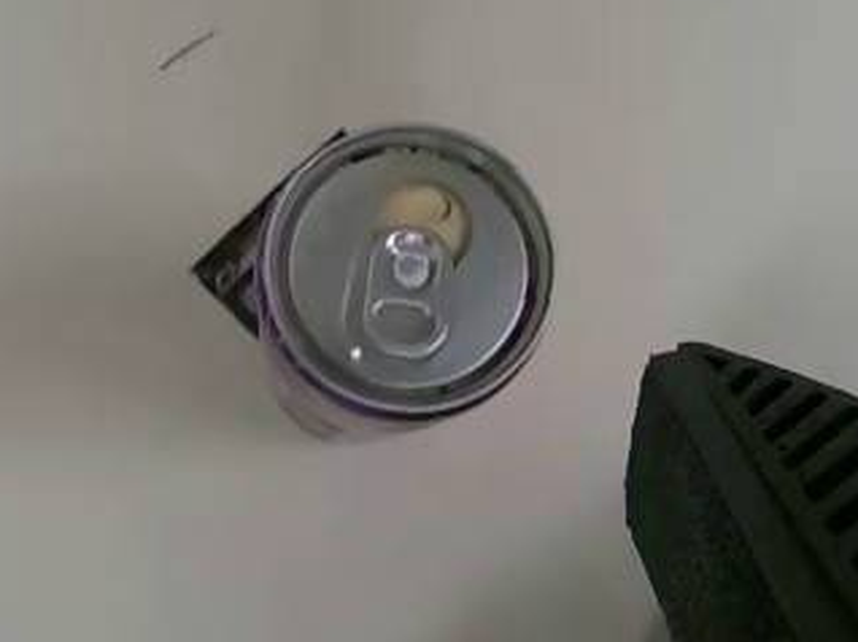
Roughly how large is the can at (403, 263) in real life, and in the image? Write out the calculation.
Real size ≈ 5.6 cm
Edge pixels: (391, 128), (418, 424)
Apparent size = √((418 - 391)² + (424 - 128)²) = 297 px
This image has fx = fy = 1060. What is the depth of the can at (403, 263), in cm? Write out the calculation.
Distance from the camera = focal length · real size / apparent size = 1060 · 5.6 / 297 = 20.0 cm
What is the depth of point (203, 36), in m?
0.36
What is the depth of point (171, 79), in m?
0.36
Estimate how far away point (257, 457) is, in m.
0.34
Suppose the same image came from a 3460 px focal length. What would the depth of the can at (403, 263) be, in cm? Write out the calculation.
Distance from the camera = focal length · real size / apparent size = 3460 · 5.6 / 297 = 65.2 cm
